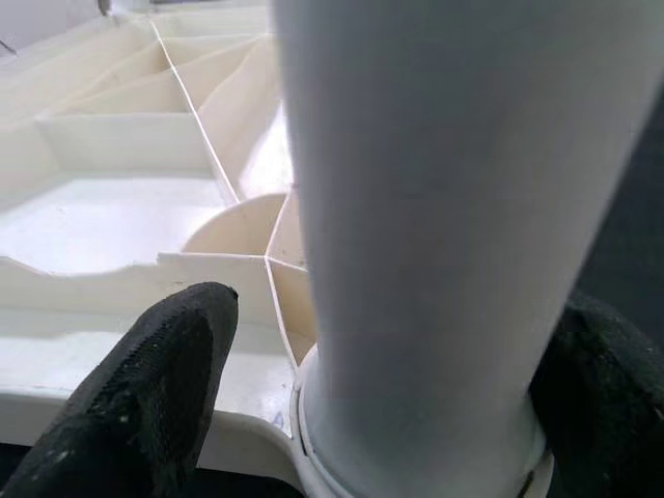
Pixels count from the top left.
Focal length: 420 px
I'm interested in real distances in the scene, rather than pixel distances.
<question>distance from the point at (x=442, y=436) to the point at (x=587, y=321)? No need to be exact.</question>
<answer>The point at (x=442, y=436) and the point at (x=587, y=321) sit about 30 mm from each other.</answer>
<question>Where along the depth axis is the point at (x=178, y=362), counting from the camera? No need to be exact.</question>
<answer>The point at (x=178, y=362) appears at a camera distance of 68 mm.</answer>
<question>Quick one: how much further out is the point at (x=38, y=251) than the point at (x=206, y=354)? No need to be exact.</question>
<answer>Seen from the camera, the point at (x=38, y=251) lies further off than the point at (x=206, y=354) by about 123 mm.</answer>
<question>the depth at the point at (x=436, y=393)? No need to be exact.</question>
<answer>The point at (x=436, y=393) is at a depth of 59 mm.</answer>
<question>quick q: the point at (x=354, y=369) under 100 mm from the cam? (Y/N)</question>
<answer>Y.</answer>
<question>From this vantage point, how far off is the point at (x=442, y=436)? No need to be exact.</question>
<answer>The z-distance from the camera to the point at (x=442, y=436) is 63 mm.</answer>
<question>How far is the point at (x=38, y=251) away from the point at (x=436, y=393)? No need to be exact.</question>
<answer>The point at (x=38, y=251) and the point at (x=436, y=393) sit about 212 mm from each other.</answer>
